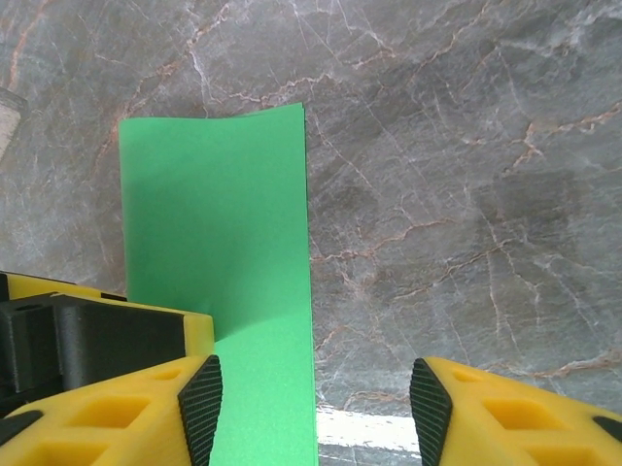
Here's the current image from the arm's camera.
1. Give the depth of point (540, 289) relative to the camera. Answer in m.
Point (540, 289) sits about 0.115m away.
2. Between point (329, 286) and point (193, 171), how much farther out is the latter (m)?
Point (193, 171) is farther by 0.029m.
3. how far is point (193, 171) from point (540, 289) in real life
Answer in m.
That's roughly 0.147m.
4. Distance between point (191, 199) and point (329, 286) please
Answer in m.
0.080m
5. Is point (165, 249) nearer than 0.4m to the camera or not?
yes
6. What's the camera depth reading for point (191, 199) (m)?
It's roughly 0.179m from the lens.
